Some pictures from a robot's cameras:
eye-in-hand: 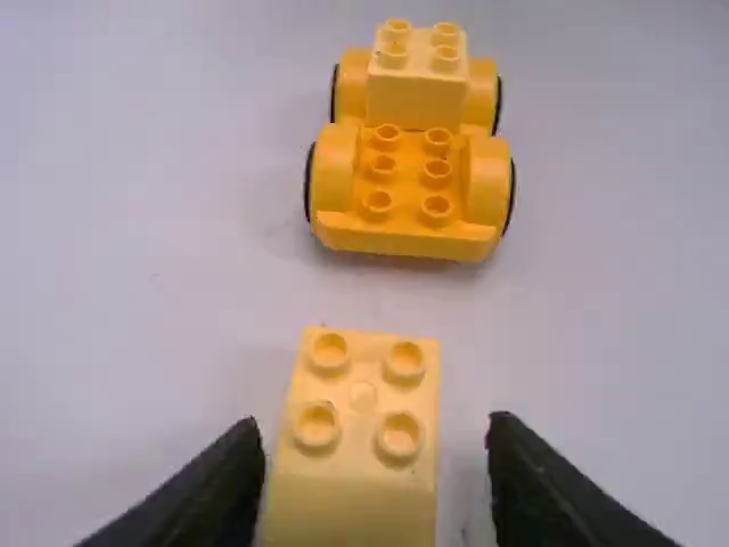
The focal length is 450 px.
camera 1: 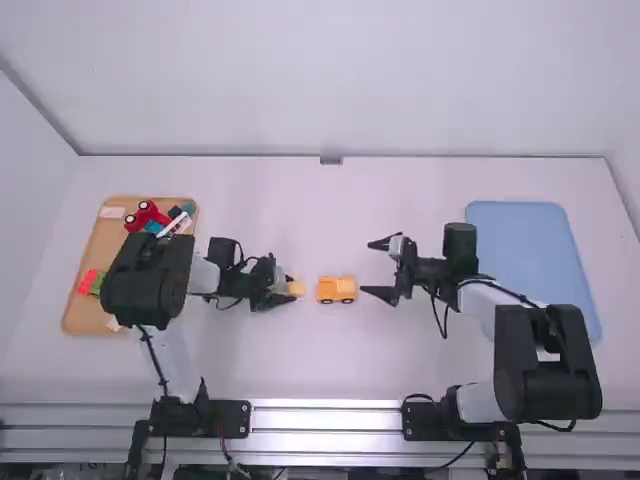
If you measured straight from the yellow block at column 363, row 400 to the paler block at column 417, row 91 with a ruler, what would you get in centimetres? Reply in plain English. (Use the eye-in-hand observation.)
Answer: The 3D distance between the yellow block at column 363, row 400 and the paler block at column 417, row 91 comes to 9.7cm.
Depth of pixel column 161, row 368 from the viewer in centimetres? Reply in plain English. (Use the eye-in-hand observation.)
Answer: In camera coordinates, pixel column 161, row 368 has a depth of 11.8cm.
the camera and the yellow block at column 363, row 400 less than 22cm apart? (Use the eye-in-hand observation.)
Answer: Yes
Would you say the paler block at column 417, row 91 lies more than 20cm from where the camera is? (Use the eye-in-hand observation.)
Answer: No
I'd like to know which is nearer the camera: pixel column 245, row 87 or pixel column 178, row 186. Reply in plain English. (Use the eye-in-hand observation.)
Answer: Comparing pixel column 245, row 87 with pixel column 178, row 186, the nearer to the camera is pixel column 178, row 186.
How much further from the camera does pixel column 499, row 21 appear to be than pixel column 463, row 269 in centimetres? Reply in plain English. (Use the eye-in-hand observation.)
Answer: Taking pixel column 463, row 269 as the reference, pixel column 499, row 21 is farther away by 11.2cm.
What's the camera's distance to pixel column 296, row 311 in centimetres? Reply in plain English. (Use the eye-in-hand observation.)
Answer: Pixel column 296, row 311 has a depth from the camera of 13.0cm.
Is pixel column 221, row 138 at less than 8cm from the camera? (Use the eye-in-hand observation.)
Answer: No
